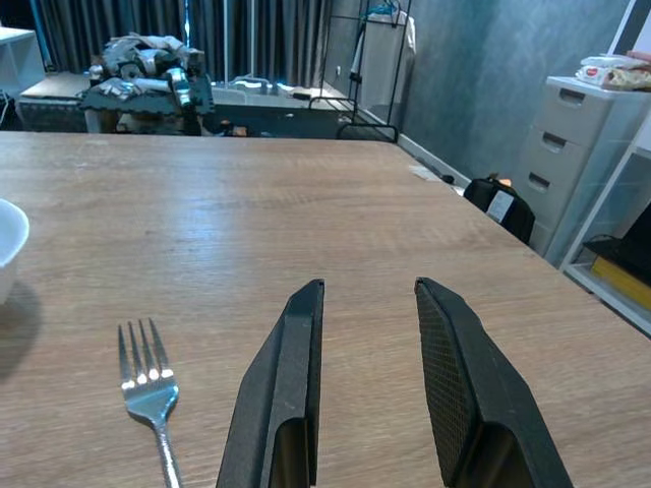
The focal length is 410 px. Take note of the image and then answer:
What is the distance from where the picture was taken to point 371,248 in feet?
1.149

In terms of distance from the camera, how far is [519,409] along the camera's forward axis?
0.066m

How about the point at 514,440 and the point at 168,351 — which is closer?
the point at 514,440

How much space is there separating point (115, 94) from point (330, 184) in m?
1.535

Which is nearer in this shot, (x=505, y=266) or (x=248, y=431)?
(x=248, y=431)

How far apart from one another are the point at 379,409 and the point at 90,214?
29.1 cm

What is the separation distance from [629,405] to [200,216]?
333 millimetres

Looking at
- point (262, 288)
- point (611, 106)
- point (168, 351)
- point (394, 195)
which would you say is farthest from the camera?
point (611, 106)

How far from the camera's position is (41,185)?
38.9cm

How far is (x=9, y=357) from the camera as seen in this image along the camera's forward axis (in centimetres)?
21.0

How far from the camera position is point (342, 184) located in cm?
47.5

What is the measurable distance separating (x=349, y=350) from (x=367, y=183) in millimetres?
284

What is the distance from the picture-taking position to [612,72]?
3.936 feet

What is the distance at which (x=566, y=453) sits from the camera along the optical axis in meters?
0.196

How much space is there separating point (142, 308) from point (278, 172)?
27.5 cm

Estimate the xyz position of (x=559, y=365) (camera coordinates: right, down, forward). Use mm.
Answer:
(143, 78, 250)

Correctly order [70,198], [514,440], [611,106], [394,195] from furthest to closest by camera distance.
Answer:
[611,106] > [394,195] > [70,198] > [514,440]

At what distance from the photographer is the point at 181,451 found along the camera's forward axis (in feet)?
0.576

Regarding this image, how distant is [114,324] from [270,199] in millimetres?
211

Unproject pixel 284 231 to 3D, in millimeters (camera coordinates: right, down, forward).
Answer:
(-36, -7, 360)

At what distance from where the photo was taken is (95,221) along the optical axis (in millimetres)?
340

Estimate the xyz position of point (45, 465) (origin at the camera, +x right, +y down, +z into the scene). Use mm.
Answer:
(-113, 92, 166)

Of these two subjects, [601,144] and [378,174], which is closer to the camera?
[378,174]
